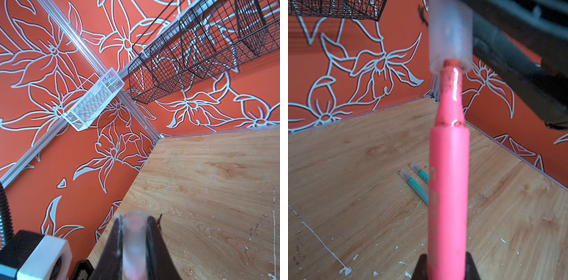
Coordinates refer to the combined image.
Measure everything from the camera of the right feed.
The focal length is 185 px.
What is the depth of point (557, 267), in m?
0.376
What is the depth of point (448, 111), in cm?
6.4
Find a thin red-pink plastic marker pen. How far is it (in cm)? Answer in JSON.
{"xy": [448, 199], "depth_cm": 6.5}
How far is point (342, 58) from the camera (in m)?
0.499
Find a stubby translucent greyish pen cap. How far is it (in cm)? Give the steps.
Location: (449, 30)
Edge pixels: (428, 37), (472, 37)
Apparent span = 472 - 428 = 44 px
True span ≈ 1.6 cm
Depth = focal length * true span / apparent span = 185 * 1.6 / 44 = 6.7 cm
